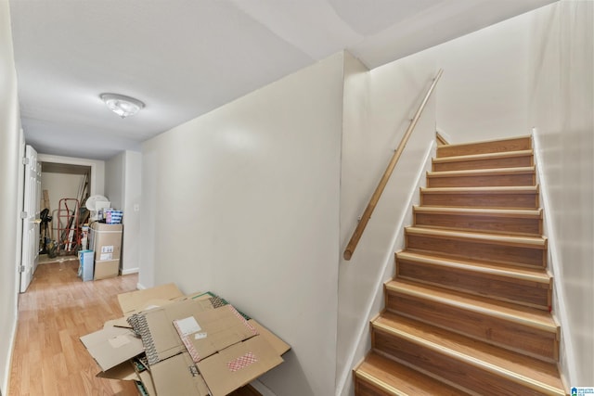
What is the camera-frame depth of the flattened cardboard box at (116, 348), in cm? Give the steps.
Opposite edges: (90, 355), (135, 334)
Actual size across the view ≈ 31.2 cm
Size in the image = √((135 - 90)² + (355 - 334)²) = 50 px
Focal length ≈ 250 px
Distance from the camera = focal length · actual size / size in the image = 250 · 31.2 / 50 = 156.0 cm
